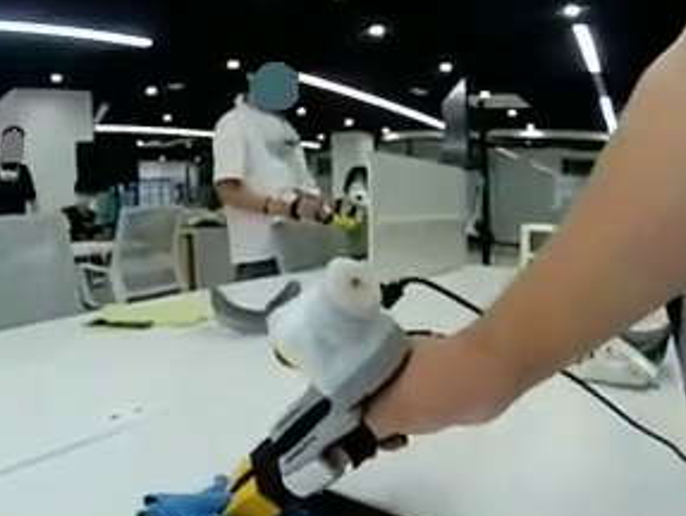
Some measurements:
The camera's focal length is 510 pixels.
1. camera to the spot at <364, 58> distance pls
5.33 metres.
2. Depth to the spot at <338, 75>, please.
5.58 metres.
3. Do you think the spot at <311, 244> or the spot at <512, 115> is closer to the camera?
The spot at <311, 244>.
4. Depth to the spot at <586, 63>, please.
4.74 metres.
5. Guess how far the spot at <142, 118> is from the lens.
5.36 metres.
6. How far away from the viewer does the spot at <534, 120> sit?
6.02 metres.
